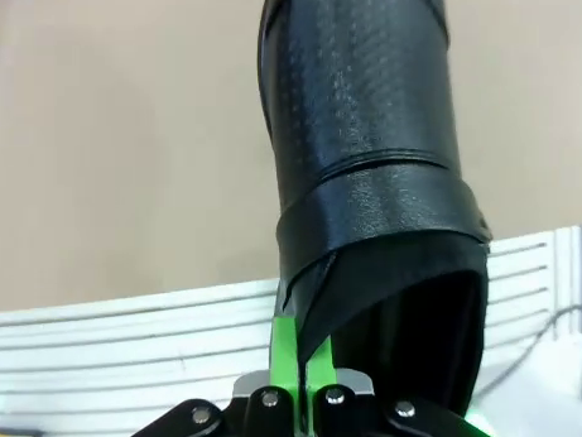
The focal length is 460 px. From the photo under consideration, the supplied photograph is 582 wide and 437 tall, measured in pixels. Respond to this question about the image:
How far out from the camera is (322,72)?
0.13 meters

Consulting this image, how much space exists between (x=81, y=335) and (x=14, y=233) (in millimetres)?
197

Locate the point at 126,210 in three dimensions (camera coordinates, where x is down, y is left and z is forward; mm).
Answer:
(-6, 127, 339)

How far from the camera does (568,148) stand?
1.235ft

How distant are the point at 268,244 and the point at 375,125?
0.782ft

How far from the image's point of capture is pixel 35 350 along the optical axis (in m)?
0.48

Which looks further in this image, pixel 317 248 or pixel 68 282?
pixel 68 282

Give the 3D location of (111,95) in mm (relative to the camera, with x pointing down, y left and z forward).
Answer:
(-96, 140, 329)

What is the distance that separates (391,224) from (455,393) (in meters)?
0.07

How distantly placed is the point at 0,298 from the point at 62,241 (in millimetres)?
83

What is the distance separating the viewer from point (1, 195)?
1.067ft

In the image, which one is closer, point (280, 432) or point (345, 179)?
point (280, 432)

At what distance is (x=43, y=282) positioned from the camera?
336 mm

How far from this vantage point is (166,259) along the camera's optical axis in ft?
1.14

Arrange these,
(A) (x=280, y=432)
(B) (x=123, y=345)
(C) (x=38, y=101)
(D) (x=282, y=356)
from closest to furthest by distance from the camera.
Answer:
(A) (x=280, y=432), (D) (x=282, y=356), (C) (x=38, y=101), (B) (x=123, y=345)

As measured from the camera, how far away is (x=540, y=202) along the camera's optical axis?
37.8 cm

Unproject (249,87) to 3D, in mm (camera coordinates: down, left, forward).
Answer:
(-100, 32, 340)

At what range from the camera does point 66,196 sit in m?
0.33

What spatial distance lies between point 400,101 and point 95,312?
460 mm

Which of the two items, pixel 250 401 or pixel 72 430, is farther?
pixel 72 430

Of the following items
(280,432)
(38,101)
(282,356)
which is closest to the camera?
(280,432)

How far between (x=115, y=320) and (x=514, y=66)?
489 mm

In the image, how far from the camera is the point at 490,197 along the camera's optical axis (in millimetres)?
371
